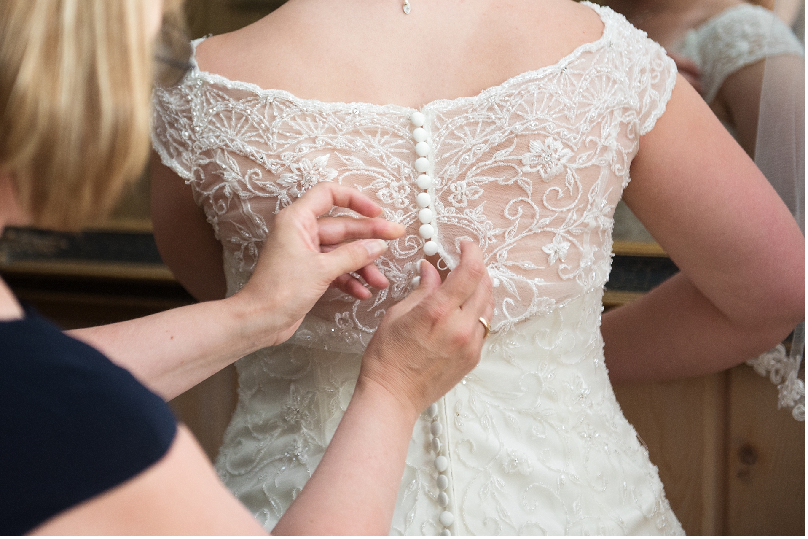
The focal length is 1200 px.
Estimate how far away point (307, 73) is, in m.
0.995
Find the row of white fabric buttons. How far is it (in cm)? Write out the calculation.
Location: (422, 185)
Edge pixels: (418, 111), (418, 284)
Apparent size = 284 − 111 = 173 px
Real size ≈ 14.0 cm
Distance from the camera = focal length × real size ÷ apparent size = 1200 × 14.0 ÷ 173 = 97.1 cm
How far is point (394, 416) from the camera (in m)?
0.885
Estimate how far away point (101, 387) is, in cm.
71.5
